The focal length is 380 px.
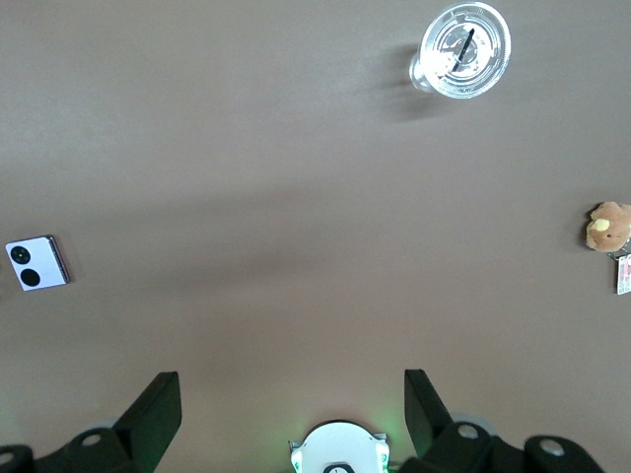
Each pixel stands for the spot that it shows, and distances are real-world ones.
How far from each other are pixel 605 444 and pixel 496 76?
29.03 inches

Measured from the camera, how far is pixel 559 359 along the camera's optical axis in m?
0.668

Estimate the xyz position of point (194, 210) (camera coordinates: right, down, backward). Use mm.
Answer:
(-194, -44, -601)

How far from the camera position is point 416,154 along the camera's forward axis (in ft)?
1.874

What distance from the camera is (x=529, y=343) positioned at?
2.166 ft

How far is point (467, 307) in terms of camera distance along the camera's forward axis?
0.643 meters

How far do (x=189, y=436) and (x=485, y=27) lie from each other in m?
0.806

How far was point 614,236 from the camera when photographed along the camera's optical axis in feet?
1.858

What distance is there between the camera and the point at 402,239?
2.001 ft

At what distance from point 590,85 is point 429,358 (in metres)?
0.490

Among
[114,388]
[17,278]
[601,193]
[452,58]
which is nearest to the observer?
[452,58]

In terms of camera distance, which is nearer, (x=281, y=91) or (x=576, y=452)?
(x=576, y=452)

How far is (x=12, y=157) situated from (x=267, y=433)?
2.092 feet

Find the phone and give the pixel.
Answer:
(36, 263)

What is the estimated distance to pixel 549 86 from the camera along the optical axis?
21.27 inches

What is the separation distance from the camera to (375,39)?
0.527m

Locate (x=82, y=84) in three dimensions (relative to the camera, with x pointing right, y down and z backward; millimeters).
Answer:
(-343, -224, -549)

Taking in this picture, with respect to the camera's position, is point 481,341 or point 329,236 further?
point 481,341
